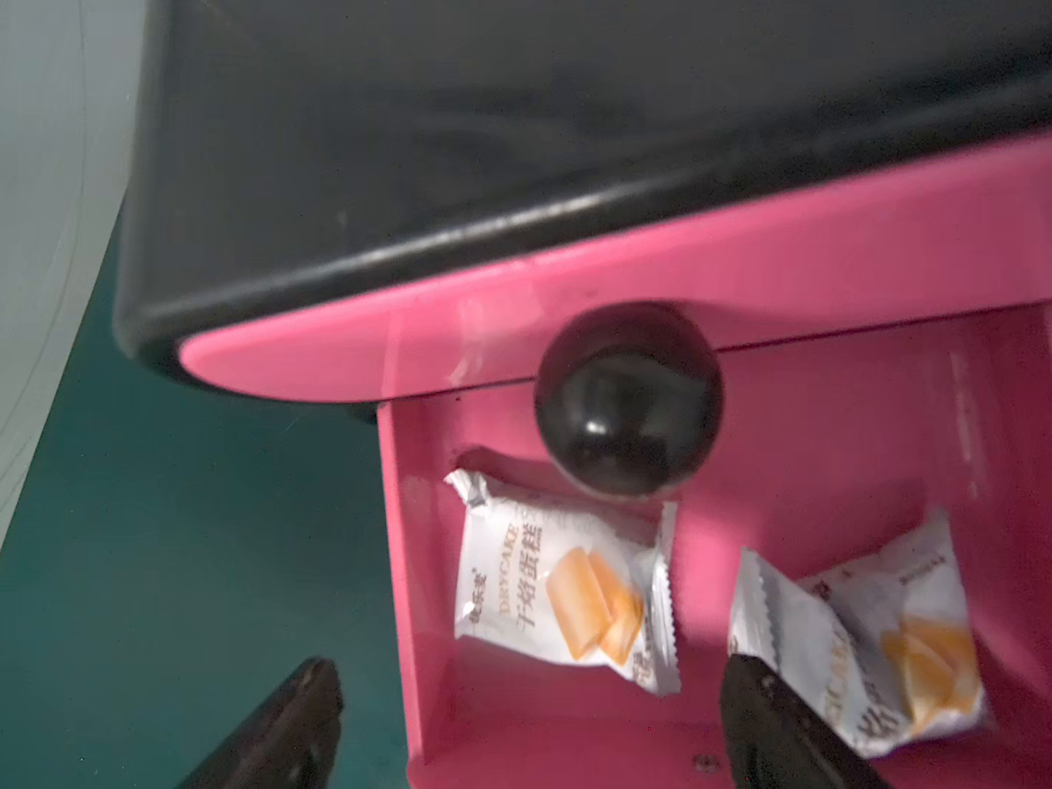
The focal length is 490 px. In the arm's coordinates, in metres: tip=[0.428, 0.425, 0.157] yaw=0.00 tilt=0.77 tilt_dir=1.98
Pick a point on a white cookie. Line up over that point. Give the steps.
White cookie: pixel (563, 591)
Where the gripper would land: (578, 645)
Gap right in the picture ≈ -0.004 m
Gap up in the picture ≈ 0.014 m
Picture right, in the arm's axes = (cos(yaw), sin(yaw)) = (cos(0.00), sin(0.00)) = (1.000, 0.000)
Picture up, in the arm's axes = (-sin(yaw), cos(yaw)) = (0.000, 1.000)
Move = gap right × picture right + gap up × picture up = -0.004 × (1.000, 0.000) + 0.014 × (0.000, 1.000) = (-0.004, 0.014) m
Target = tip + move = (0.428, 0.425) + (-0.004, 0.014) = (0.424, 0.439) m
Length of the move = √((-0.004)² + 0.014²) = 0.015 m
Lined up before moving (within 0.02 m)? 0.015 < 0.02, so yes
